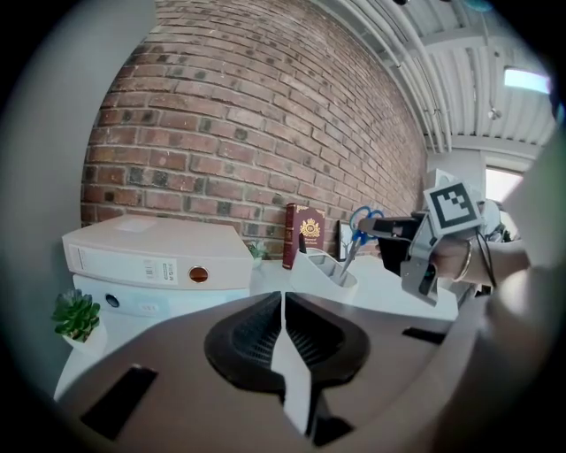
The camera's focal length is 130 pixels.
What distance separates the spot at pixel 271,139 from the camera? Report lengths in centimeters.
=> 40.4 cm.
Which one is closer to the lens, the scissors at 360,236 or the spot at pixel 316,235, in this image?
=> The scissors at 360,236.
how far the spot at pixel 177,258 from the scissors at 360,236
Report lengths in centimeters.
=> 30.4 cm.
